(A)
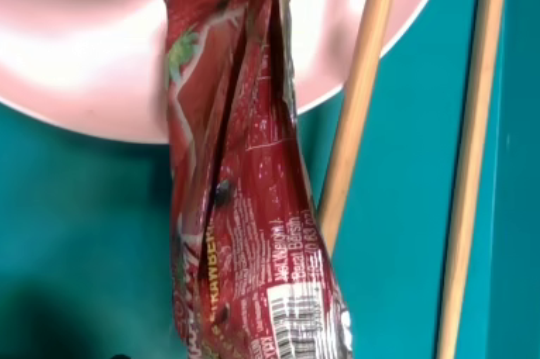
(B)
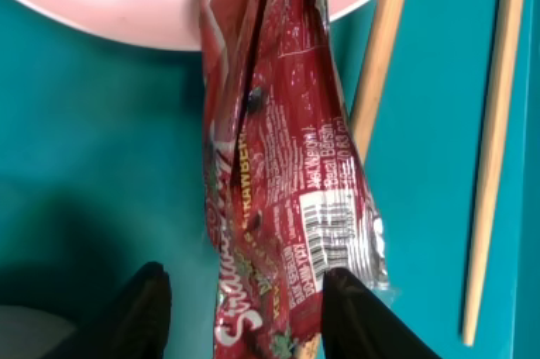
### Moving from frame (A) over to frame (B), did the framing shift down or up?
Down.

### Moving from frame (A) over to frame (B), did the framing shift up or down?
Down.

